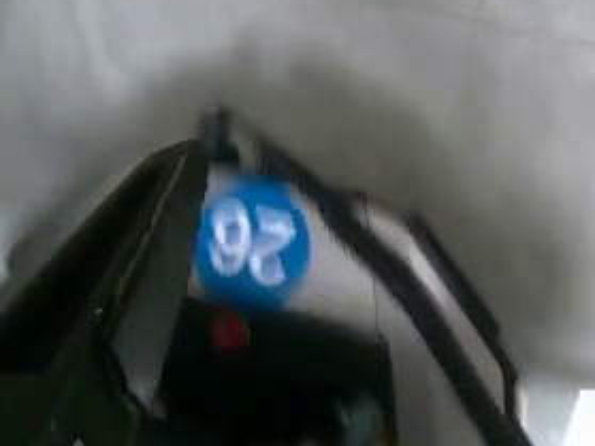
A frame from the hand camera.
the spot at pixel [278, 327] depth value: 56.1 cm
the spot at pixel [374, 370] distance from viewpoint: 54.3 cm
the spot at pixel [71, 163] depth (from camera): 90.2 cm
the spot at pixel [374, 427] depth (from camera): 53.6 cm
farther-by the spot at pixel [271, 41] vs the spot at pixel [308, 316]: 24.9 cm
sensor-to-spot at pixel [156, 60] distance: 85.3 cm
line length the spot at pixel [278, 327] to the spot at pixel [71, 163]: 45.3 cm
